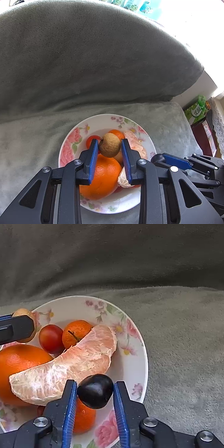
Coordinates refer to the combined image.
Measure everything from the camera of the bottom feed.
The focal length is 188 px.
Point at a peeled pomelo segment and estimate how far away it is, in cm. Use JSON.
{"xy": [67, 368], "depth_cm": 14.6}
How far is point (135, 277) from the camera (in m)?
0.23
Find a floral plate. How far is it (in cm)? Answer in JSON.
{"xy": [131, 329], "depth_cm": 17.4}
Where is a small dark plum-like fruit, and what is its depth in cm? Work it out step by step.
Position in the image: (95, 390)
Edges: (83, 403), (109, 377)
Size in the image = sqrt((109 - 83)^2 + (403 - 377)^2) = 37 px
Physical size: about 2.3 cm
Distance from the camera = focal length * physical size / size in the image = 188 * 2.3 / 37 = 11.7 cm
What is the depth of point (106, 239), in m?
0.19
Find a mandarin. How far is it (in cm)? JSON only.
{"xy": [75, 332], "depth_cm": 18.4}
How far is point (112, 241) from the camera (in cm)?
19.4
